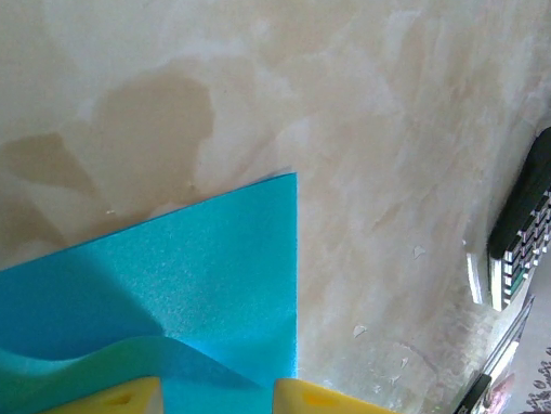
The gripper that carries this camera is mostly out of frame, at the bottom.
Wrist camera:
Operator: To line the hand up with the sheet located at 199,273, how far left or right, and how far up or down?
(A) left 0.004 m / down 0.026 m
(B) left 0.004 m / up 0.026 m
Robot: B
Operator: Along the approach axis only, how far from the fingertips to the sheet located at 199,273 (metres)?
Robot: 0.009 m
